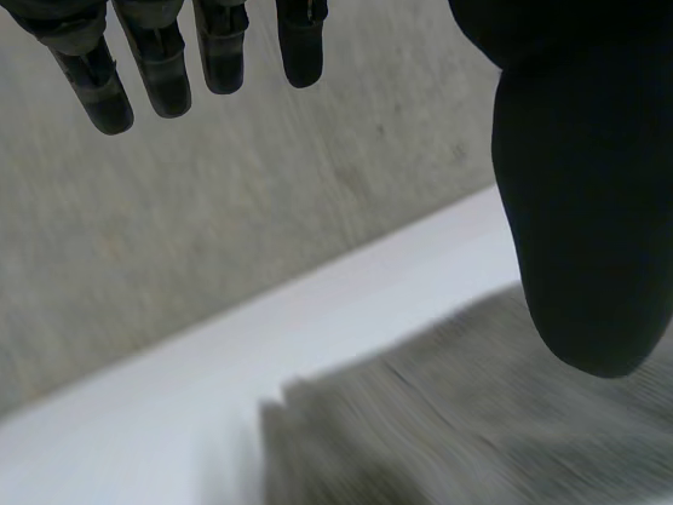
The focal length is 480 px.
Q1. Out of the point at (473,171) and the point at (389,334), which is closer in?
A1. The point at (389,334) is closer to the camera.

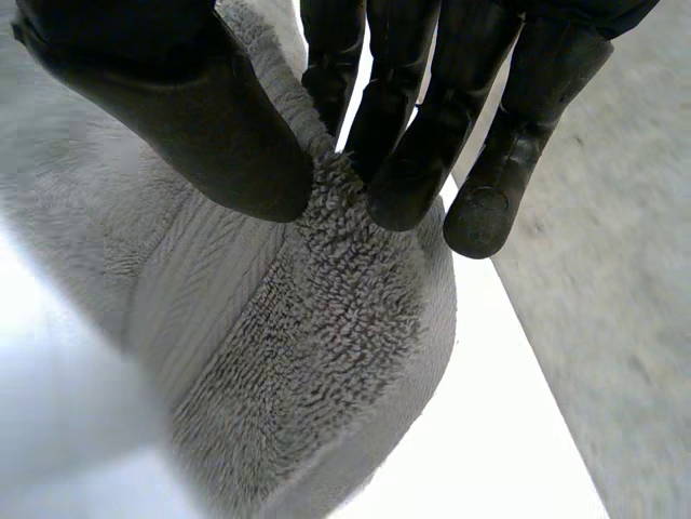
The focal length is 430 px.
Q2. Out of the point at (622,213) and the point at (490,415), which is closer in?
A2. The point at (490,415) is closer to the camera.

